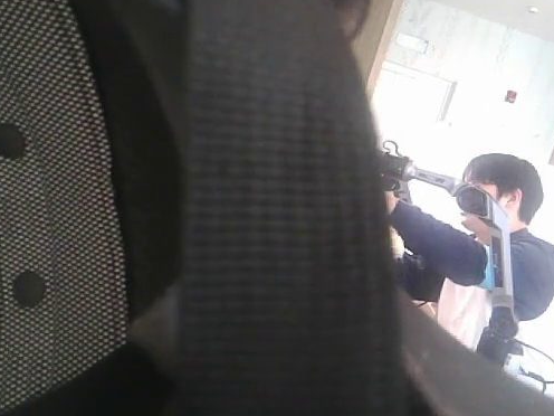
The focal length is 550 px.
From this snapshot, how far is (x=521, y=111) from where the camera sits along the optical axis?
571.6cm

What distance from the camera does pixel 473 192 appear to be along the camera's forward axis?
4.643ft

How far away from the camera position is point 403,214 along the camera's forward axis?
4.718ft

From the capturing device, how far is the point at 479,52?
5.630 meters

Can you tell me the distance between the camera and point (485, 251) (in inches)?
53.91

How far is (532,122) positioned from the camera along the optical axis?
573.5 centimetres

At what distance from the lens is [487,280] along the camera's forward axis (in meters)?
1.383
